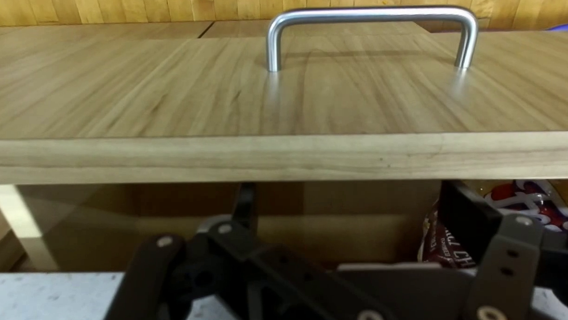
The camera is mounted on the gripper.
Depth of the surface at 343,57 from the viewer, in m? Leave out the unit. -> 0.198
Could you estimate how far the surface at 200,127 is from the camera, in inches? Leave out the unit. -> 5.1
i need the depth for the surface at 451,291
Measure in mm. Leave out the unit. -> 85
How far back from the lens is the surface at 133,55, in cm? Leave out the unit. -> 21.6
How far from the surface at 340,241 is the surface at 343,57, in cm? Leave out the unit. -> 16.1
